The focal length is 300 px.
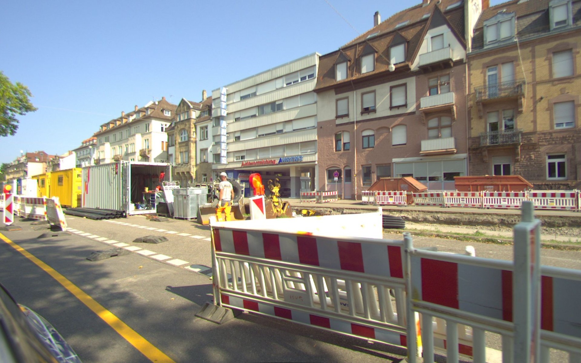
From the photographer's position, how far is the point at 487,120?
23.2 meters

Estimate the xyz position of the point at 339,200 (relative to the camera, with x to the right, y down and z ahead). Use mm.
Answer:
(5528, 2000, 31410)

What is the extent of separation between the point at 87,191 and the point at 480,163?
27.3m

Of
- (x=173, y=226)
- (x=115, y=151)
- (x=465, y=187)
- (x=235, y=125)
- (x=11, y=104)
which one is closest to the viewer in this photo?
(x=173, y=226)

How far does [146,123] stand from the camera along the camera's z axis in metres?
61.7

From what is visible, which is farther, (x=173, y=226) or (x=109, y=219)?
(x=109, y=219)

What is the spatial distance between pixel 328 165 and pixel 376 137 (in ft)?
19.6

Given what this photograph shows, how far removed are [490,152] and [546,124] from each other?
3.68 m

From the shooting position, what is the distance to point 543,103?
21066mm

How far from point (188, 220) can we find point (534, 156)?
23.5 m

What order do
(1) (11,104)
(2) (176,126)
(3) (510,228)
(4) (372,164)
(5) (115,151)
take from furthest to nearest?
1. (5) (115,151)
2. (2) (176,126)
3. (1) (11,104)
4. (4) (372,164)
5. (3) (510,228)

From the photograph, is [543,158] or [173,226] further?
[543,158]

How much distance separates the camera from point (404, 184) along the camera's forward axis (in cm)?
2253

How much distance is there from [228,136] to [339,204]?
22.9 meters

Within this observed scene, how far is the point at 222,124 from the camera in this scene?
141 ft

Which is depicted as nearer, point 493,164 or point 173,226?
point 173,226

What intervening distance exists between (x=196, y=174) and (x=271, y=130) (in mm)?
17410

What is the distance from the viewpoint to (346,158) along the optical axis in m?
31.2

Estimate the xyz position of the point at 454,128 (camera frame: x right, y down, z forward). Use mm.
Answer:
(13785, -4120, 24679)

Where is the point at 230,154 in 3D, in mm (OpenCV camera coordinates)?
(-8037, -3683, 43696)

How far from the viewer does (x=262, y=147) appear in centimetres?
3915

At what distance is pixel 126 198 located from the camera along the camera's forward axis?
13.6m

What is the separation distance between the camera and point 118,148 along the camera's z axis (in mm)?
70967
